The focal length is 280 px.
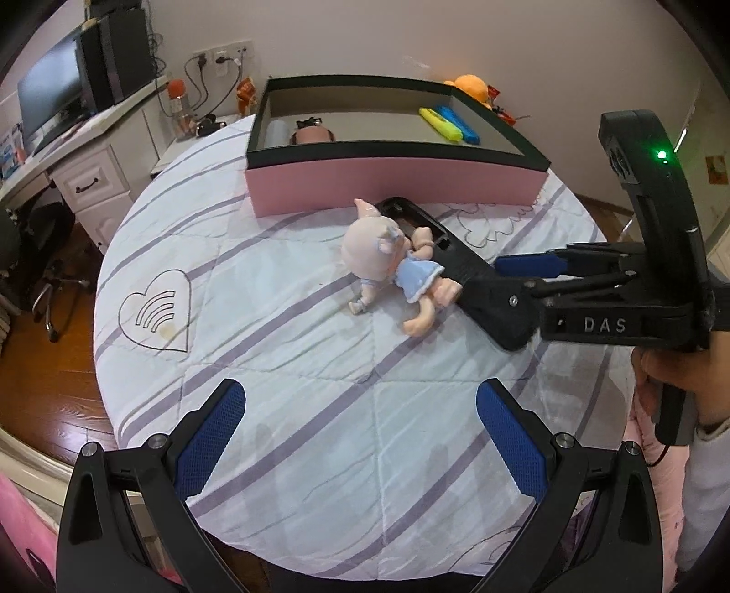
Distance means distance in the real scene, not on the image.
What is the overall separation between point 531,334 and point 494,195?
0.146 m

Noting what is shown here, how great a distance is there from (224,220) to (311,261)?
0.086 meters

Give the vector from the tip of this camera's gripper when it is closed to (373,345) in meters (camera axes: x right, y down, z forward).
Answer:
(0.009, -0.009, 0.026)

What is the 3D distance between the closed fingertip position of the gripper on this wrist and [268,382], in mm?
48

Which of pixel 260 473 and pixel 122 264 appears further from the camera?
pixel 122 264

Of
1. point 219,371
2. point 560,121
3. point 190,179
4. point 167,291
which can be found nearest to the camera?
point 219,371

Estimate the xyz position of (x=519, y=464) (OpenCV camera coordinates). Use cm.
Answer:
(5.2, 5.2, 6.7)

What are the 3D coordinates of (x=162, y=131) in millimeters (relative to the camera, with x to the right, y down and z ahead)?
(-754, -650, 735)

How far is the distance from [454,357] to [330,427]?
0.080 meters

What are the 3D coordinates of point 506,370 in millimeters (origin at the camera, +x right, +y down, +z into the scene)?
(91, 44, 152)

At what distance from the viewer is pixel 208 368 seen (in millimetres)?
139

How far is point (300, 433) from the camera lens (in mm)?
126

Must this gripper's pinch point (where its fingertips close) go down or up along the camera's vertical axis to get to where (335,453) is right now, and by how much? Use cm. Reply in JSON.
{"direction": "down", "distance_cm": 4.0}

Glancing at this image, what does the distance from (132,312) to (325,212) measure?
0.165 m

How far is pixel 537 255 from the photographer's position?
0.177m

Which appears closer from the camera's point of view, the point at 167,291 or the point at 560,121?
the point at 167,291

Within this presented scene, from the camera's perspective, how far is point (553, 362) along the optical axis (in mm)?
155

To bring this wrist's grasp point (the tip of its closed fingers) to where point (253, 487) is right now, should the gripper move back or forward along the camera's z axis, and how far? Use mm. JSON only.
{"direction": "back", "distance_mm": 23}

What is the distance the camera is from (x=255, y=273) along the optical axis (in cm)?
17.6

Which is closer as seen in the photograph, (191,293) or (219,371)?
(219,371)

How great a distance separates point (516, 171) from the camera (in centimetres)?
21.1

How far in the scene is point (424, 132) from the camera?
0.310 meters

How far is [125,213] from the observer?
0.651 m

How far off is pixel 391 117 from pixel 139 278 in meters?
0.357

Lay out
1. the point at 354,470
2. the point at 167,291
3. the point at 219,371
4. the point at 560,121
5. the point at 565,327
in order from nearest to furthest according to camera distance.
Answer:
1. the point at 565,327
2. the point at 354,470
3. the point at 219,371
4. the point at 167,291
5. the point at 560,121

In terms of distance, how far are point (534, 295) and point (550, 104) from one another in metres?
1.669

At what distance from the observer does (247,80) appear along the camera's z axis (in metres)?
0.779
